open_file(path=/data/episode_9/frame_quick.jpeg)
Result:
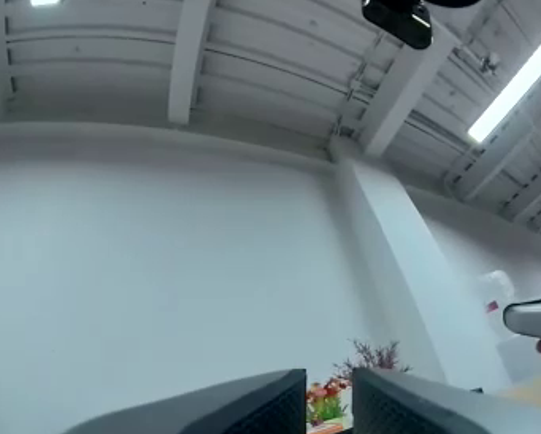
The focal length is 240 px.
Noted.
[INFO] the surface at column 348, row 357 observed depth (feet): 3
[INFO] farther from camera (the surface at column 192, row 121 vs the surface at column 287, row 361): surface at column 192, row 121
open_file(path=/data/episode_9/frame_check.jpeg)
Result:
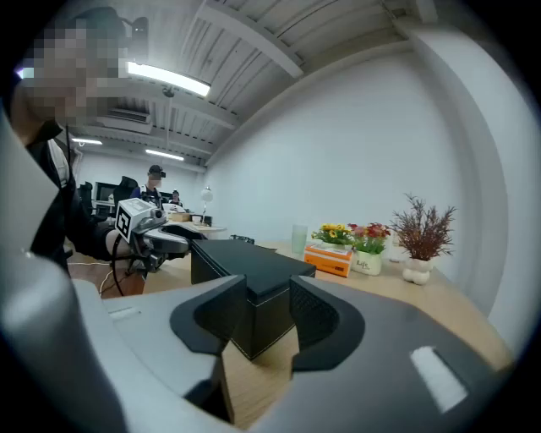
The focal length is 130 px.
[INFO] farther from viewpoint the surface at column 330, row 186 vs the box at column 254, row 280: surface at column 330, row 186
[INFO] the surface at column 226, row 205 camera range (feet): 8
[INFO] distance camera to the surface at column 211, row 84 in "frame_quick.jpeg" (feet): 6
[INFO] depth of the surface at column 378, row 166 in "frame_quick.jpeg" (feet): 6
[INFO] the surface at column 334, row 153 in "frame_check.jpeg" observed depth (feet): 3
